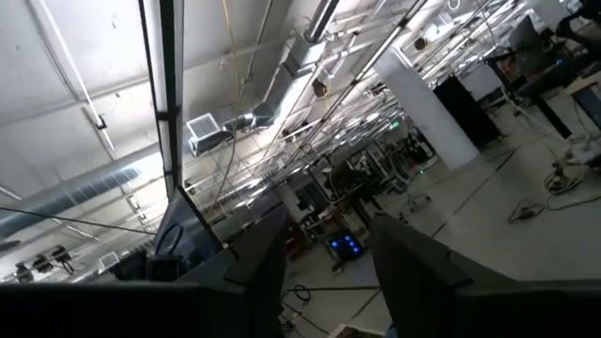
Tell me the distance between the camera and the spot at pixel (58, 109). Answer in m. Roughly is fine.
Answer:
2.6
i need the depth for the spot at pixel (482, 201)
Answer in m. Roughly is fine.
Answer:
3.7
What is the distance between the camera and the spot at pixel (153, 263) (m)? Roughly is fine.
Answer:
0.5
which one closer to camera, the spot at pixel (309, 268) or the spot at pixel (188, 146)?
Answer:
spot at pixel (188, 146)
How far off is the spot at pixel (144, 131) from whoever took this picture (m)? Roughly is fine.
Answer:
3.5
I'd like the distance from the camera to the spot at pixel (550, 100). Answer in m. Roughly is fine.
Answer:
3.4
